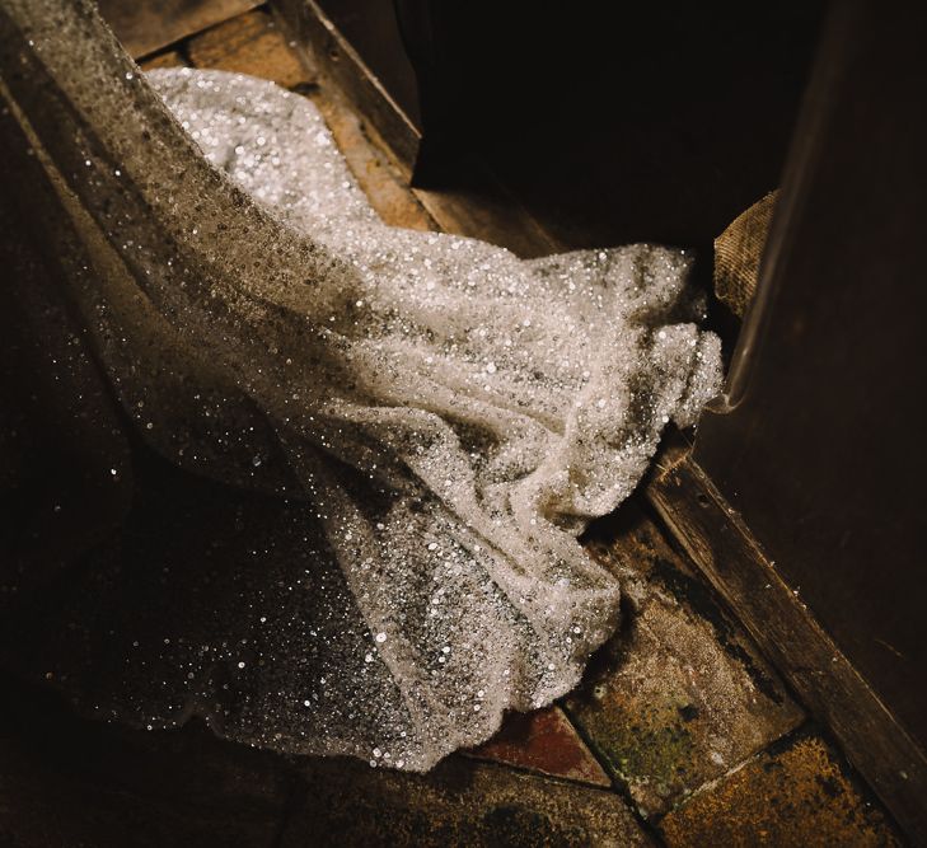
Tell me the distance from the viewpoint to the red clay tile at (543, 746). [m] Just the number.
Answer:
1.460
